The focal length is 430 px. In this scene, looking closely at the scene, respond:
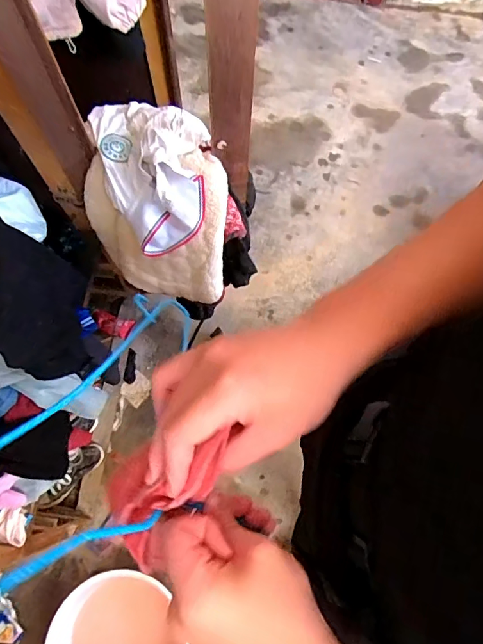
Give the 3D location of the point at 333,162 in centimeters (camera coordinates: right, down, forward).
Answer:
(35.3, -61.1, 166.5)

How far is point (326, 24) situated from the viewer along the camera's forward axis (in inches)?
71.69

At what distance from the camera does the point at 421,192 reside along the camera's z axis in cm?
164.1

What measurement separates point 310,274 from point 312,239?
0.14m

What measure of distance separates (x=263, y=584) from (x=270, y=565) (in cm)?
1.2

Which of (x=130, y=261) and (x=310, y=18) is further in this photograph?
(x=310, y=18)

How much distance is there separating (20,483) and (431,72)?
2.05 metres

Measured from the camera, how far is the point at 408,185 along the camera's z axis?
164.8 cm

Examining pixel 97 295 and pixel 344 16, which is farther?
pixel 344 16

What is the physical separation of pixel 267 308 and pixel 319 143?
692 millimetres

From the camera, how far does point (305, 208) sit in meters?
1.61

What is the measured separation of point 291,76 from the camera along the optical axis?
1.73 metres

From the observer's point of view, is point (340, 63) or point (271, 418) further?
point (340, 63)

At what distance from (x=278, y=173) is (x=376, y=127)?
0.45 m

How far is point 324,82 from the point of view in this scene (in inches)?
69.00

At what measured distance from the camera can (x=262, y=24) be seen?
1820 mm

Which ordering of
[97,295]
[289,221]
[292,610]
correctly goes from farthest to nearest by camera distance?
1. [289,221]
2. [97,295]
3. [292,610]

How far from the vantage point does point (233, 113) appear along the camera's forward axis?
75.2 cm

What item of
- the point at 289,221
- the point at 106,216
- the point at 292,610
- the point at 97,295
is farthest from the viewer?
the point at 289,221

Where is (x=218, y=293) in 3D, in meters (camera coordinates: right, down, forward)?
(-0.049, -0.061, 0.927)

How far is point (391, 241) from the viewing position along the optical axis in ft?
5.04

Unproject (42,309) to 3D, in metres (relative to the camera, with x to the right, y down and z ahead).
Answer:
(-0.373, -0.023, 0.812)

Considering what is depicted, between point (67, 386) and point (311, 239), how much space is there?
3.236ft
